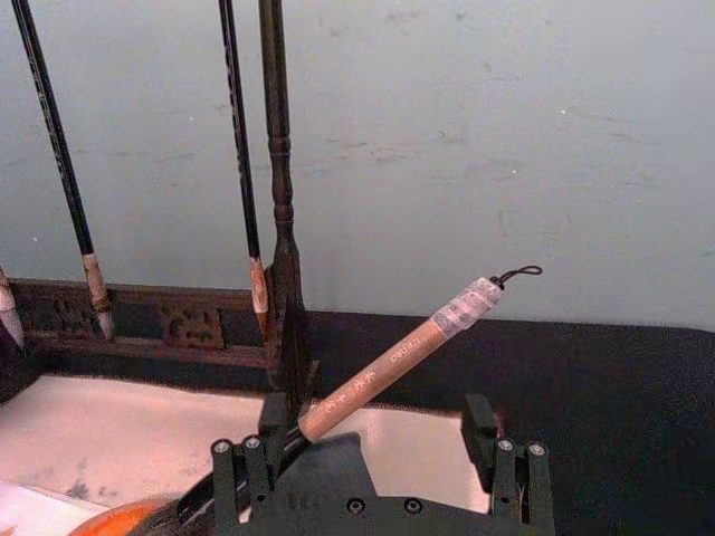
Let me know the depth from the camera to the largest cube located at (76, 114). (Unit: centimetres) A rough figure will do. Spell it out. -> not in view
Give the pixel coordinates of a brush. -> (385, 370)
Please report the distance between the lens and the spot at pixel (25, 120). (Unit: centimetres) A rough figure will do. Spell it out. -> forty-eight centimetres
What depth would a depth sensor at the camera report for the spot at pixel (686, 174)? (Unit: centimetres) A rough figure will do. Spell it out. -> thirty-nine centimetres
